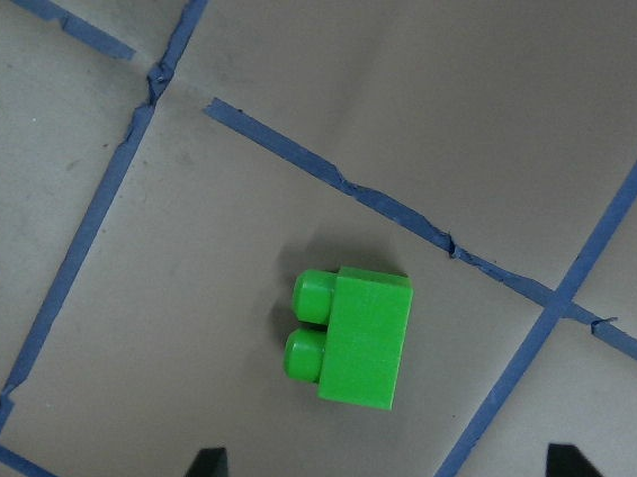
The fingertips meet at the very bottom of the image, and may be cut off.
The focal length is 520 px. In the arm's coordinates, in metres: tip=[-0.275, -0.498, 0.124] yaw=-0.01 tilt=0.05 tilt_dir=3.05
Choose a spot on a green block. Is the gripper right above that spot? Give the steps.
Green block: pixel (351, 359)
Spot straight below the gripper: (379, 367)
Error right in the picture: about -0.013 m
Error up in the picture: about 0.004 m
Picture right, in the arm's axes = (cos(yaw), sin(yaw)) = (cos(-0.01), sin(-0.01)) = (1.000, -0.010)
Picture up, in the arm's axes = (-sin(yaw), cos(yaw)) = (0.010, 1.000)
Move = error right * picture right + error up * picture up = -0.013 * (1.000, -0.010) + 0.004 * (0.010, 1.000) = (-0.013, 0.004) m
New position = tip + move = (-0.275, -0.498) + (-0.013, 0.004) = (-0.288, -0.494) m
Distance to move = sqrt((-0.013)^2 + 0.004^2) = 0.014 m
Lined up (within 0.02 m)? 0.014 < 0.02, so yes
